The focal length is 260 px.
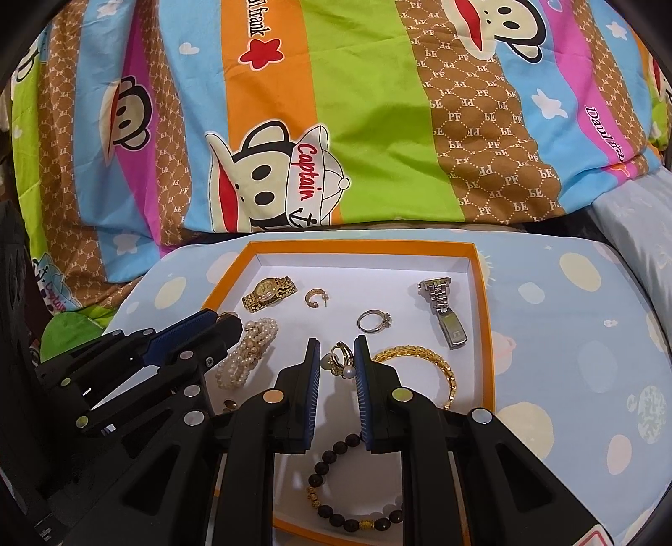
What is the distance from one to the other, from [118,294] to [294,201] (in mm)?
437

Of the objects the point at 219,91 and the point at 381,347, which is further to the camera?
the point at 219,91

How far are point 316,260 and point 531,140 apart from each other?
1.049 feet

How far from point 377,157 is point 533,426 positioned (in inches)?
12.98

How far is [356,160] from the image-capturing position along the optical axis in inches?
12.34

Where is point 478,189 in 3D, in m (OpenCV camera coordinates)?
(0.175, -0.116, 0.274)

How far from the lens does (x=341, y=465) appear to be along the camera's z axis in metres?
0.119

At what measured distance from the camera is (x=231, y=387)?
0.549ft

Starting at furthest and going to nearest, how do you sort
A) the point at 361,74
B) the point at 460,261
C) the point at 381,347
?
the point at 361,74, the point at 460,261, the point at 381,347

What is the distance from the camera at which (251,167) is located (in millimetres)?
313

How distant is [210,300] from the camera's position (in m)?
0.199

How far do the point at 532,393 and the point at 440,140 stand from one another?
301 millimetres

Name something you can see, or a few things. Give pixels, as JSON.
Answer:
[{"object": "silver ring", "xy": [373, 321]}, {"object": "gold chain bracelet", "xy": [424, 366]}, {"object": "bead bracelet", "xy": [353, 487]}]

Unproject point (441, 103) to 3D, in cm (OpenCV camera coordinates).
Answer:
(13.0, -22.6, 24.9)

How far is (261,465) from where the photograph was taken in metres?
0.049

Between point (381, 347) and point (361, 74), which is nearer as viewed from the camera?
point (381, 347)

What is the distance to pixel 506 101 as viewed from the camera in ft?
0.751

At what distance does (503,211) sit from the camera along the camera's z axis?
0.267 m
